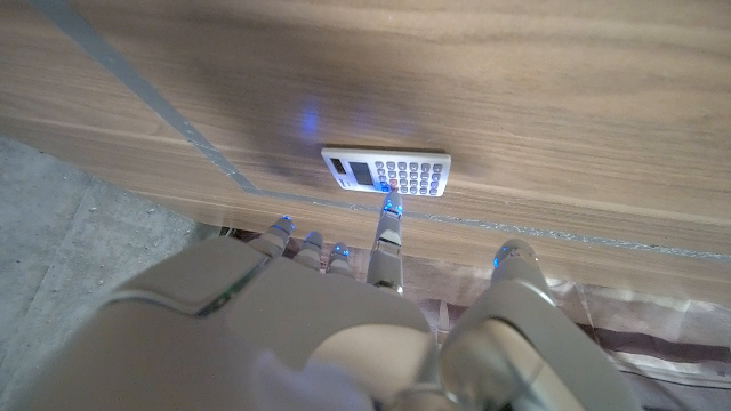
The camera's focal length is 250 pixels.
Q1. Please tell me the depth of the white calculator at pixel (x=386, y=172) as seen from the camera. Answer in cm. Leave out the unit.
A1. 17.9

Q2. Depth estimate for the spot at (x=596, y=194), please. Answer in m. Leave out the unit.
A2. 0.179

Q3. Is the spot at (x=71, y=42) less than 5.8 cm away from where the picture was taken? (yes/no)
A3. No

